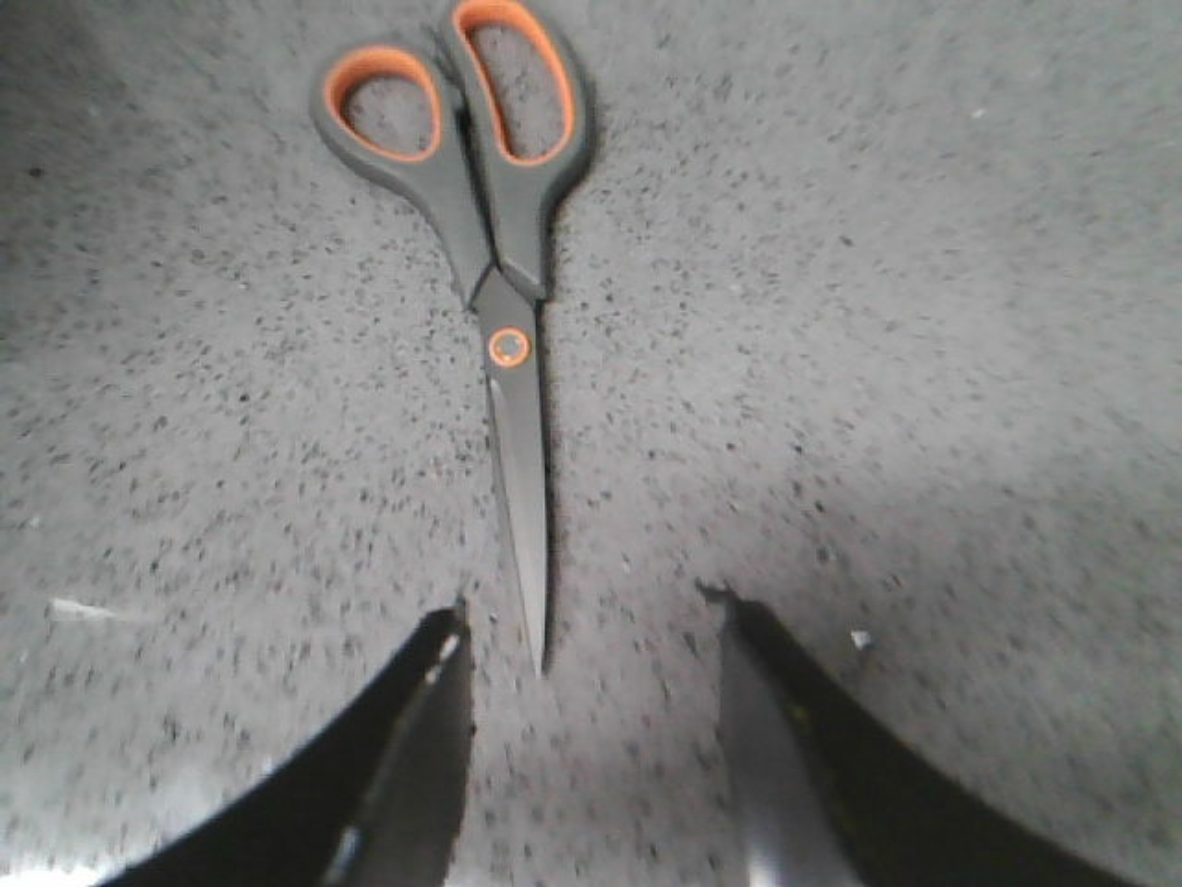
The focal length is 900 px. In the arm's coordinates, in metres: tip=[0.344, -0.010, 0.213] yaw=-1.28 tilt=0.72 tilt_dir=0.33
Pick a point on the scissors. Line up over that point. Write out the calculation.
Scissors: pixel (486, 198)
Spot straight below the gripper: (619, 714)
Offset right in the image ≈ -0.033 m
Offset up in the image ≈ 0.141 m
Image right, in the arm's axes = (cos(yaw), sin(yaw)) = (cos(-1.28), sin(-1.28)) = (0.287, -0.958)
Image up, in the arm's axes = (-sin(yaw), cos(yaw)) = (0.958, 0.287)
Move = offset right * image right + offset up * image up = -0.033 * (0.287, -0.958) + 0.141 * (0.958, 0.287) = (0.126, 0.072) m
Target = tip + move = (0.344, -0.010) + (0.126, 0.072) = (0.470, 0.062) m
Distance to move = sqrt(0.126^2 + 0.072^2) = 0.145 m
Already lined up (within 0.02 m)? 0.145 >= 0.02, so no
